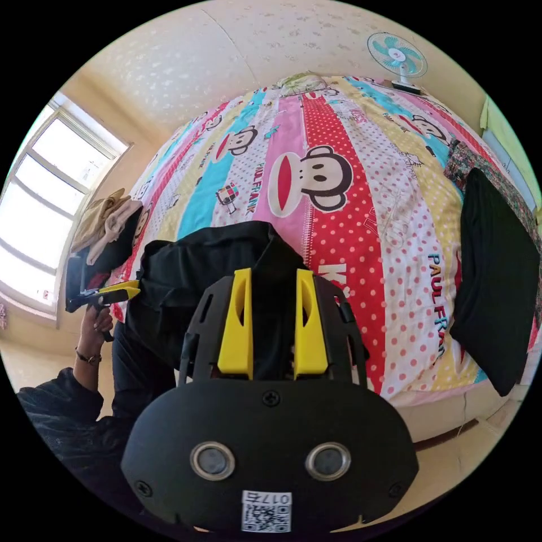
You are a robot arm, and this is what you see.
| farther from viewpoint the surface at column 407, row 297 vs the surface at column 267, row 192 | The surface at column 267, row 192 |
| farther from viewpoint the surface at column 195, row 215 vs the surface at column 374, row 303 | The surface at column 195, row 215 |
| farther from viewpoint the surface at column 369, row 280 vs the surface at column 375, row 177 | The surface at column 375, row 177 |
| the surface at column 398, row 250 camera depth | 17.7 cm |
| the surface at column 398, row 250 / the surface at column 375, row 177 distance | 15.0 cm |
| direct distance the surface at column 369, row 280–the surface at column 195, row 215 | 38.6 cm |
